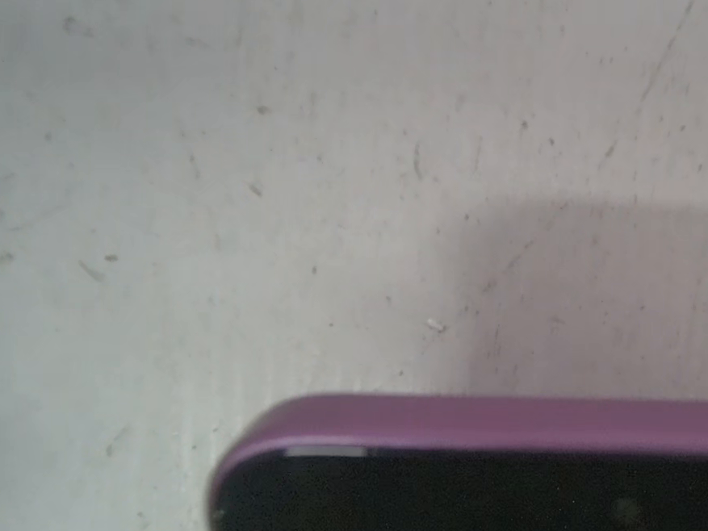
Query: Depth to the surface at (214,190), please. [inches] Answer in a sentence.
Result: From where the picture was taken, the surface at (214,190) is about 4.4 in away.
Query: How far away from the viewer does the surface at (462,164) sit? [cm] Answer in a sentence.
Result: Along the camera's viewing axis, the surface at (462,164) is 9.3 cm out.
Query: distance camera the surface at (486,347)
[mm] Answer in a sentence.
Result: The z-distance from the camera to the surface at (486,347) is 93 mm.
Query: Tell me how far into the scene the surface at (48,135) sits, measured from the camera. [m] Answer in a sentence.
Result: Seen from the camera, the surface at (48,135) lies at a depth of 0.123 m.
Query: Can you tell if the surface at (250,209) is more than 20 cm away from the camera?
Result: Nope.
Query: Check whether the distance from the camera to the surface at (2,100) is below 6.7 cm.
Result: Nope.
